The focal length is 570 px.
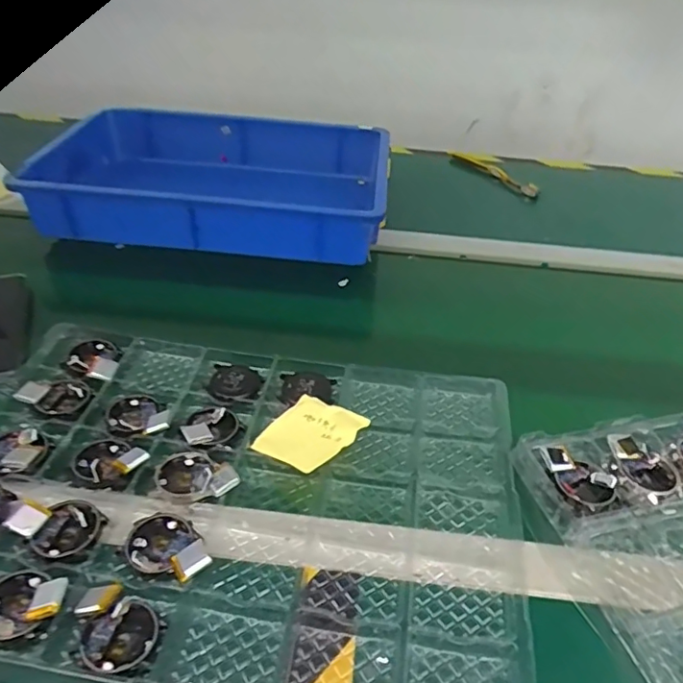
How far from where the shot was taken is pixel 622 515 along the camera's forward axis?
16.62 inches

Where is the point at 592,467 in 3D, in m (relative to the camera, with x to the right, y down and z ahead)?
(0.199, 0.100, 0.456)

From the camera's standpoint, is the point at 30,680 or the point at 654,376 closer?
the point at 30,680

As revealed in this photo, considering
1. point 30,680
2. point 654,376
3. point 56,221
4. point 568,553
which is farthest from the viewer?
point 56,221

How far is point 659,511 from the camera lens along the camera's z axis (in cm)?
43.0

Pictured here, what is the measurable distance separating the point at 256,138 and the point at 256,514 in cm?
57.9

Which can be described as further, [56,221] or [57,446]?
[56,221]

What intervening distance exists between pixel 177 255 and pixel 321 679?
1.582 feet

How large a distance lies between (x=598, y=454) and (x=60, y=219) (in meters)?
0.633

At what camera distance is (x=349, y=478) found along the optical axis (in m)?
0.458

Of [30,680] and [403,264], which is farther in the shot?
[403,264]

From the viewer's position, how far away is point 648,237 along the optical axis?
78.5 cm

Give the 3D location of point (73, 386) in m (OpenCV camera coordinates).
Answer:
(-0.237, 0.040, 0.507)

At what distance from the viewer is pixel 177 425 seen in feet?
1.548

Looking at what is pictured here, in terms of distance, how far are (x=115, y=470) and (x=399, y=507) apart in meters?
0.217

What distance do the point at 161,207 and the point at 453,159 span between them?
566 millimetres

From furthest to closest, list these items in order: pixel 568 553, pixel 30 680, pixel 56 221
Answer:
pixel 56 221
pixel 568 553
pixel 30 680

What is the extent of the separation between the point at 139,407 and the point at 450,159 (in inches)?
28.49

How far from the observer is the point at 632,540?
1.394ft

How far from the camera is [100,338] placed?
1.804ft

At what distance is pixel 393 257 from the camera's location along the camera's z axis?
0.710m

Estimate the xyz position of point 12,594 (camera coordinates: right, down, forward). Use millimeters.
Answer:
(-208, 160, 364)

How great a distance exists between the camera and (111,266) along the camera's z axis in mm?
679
